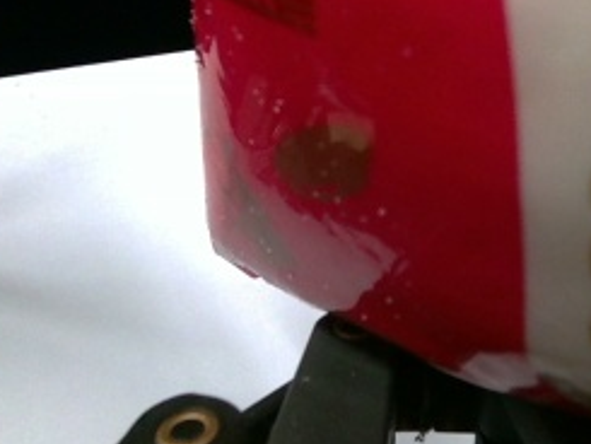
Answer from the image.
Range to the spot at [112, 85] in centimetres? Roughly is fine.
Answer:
37 cm
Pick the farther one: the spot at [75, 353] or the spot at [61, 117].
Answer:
The spot at [61, 117]
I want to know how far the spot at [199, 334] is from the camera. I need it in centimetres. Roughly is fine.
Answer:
20 cm
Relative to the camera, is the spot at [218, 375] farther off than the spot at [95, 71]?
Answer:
No
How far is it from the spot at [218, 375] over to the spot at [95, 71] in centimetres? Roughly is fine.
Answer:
29 cm
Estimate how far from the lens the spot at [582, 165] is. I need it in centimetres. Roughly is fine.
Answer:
4 cm
